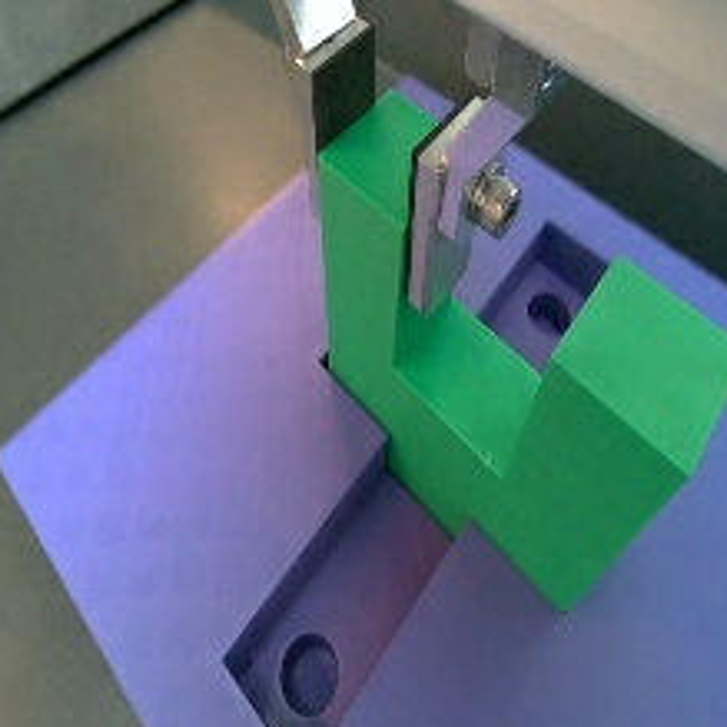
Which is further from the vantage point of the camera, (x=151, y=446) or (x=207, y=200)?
(x=207, y=200)

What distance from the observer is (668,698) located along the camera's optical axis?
5.82 inches

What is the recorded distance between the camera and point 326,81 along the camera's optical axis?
0.129m

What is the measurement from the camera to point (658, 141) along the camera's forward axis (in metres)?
0.276

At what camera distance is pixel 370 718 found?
14.5 centimetres

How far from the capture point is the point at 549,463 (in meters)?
0.128

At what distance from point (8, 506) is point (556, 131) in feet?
1.070

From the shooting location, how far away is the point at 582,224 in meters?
0.229

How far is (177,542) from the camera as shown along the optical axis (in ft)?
0.543

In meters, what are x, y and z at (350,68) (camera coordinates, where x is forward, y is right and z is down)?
(0.133, -0.003, -0.058)

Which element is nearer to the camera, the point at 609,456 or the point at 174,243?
the point at 609,456

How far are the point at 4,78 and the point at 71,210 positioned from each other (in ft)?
0.344

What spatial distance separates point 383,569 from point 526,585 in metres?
0.049

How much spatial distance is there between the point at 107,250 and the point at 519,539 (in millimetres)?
252

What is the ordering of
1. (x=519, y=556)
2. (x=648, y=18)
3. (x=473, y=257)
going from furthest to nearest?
1. (x=473, y=257)
2. (x=519, y=556)
3. (x=648, y=18)

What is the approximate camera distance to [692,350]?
0.112m

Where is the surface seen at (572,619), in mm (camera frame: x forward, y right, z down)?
(157, 63, 58)

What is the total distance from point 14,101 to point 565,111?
360 mm

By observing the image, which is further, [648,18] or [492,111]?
[492,111]

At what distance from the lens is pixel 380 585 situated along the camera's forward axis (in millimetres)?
181

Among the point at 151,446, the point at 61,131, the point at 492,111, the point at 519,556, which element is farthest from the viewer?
the point at 61,131

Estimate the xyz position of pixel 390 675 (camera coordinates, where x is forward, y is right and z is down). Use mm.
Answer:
(150, 8, 67)

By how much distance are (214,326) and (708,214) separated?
25.5cm
